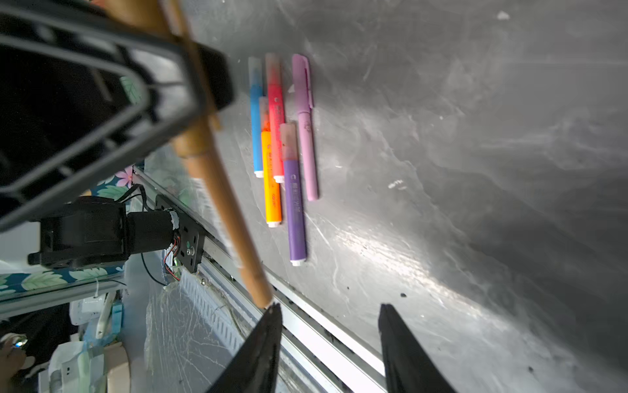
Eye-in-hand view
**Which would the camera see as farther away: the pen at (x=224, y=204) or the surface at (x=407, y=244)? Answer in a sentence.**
The surface at (x=407, y=244) lies farther out.

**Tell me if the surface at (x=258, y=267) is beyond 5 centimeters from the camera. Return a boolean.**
true

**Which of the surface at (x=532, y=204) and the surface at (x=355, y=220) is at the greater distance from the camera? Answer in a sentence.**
The surface at (x=355, y=220) is deeper.

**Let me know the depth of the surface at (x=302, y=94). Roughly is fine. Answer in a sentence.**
It's 21 centimeters away.

